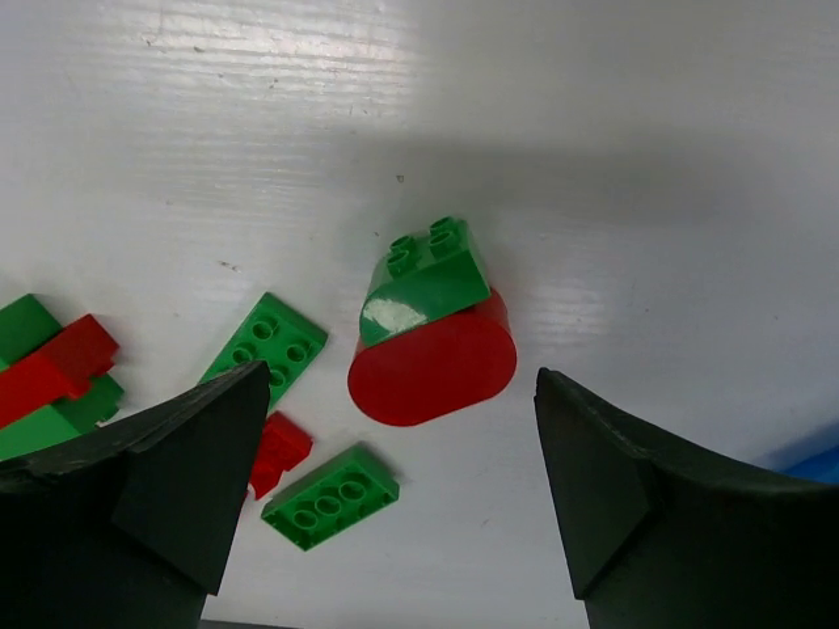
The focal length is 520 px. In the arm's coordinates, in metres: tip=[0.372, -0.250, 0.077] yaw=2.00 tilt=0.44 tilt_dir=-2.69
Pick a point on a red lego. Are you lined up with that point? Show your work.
Red lego: at (57, 372)
Spot straight below the gripper: (403, 330)
Gap right in the picture ~ -0.133 m
Gap up in the picture ~ -0.024 m
Picture right, in the arm's axes = (cos(yaw), sin(yaw)) = (cos(2.00), sin(2.00)) = (-0.416, 0.909)
Picture up, in the arm's axes = (-sin(yaw), cos(yaw)) = (-0.909, -0.416)
Move = gap right * picture right + gap up * picture up = -0.133 * (-0.416, 0.909) + (-0.024) * (-0.909, -0.416) = (0.077, -0.111) m
New position = tip + move = (0.372, -0.250) + (0.077, -0.111) = (0.449, -0.361) m
Length of the move = sqrt(0.077**2 + (-0.111)**2) = 0.135 m
Lined up (within 0.02 m)? 0.135 >= 0.02, so no
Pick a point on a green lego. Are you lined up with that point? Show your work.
Green lego: at (354, 485)
Spot straight below the gripper: (403, 330)
Gap right in the picture ~ -0.026 m
Gap up in the picture ~ -0.100 m
Picture right, in the arm's axes = (cos(yaw), sin(yaw)) = (cos(2.00), sin(2.00)) = (-0.416, 0.909)
Picture up, in the arm's axes = (-sin(yaw), cos(yaw)) = (-0.909, -0.416)
Move = gap right * picture right + gap up * picture up = -0.026 * (-0.416, 0.909) + (-0.100) * (-0.909, -0.416) = (0.102, 0.018) m
New position = tip + move = (0.372, -0.250) + (0.102, 0.018) = (0.474, -0.232) m
Length of the move = sqrt(0.102**2 + 0.018**2) = 0.104 m
Lined up (within 0.02 m)? 0.104 >= 0.02, so no
